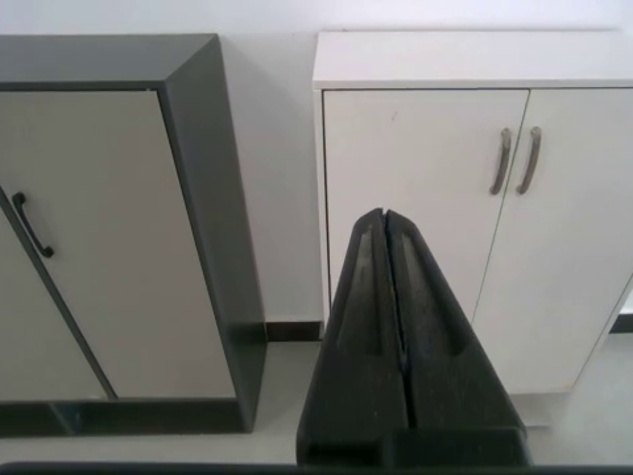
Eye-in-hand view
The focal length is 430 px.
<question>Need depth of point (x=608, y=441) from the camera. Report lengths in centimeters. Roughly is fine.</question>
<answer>86 centimeters</answer>
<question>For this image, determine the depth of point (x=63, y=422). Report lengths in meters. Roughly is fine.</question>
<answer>0.92 meters</answer>
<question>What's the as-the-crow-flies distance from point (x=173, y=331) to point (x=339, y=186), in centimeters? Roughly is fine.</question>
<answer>38 centimeters</answer>
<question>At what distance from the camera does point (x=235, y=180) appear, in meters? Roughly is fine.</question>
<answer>0.79 meters</answer>
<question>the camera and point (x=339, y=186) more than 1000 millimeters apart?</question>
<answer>No</answer>
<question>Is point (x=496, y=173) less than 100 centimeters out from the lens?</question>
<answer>Yes</answer>
